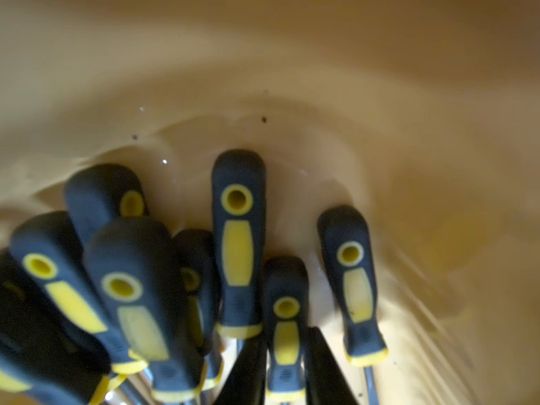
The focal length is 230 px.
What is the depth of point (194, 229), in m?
0.079
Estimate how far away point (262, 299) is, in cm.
8.1
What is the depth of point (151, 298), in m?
0.061
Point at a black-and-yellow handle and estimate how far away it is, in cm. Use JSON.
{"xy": [343, 225], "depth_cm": 7.1}
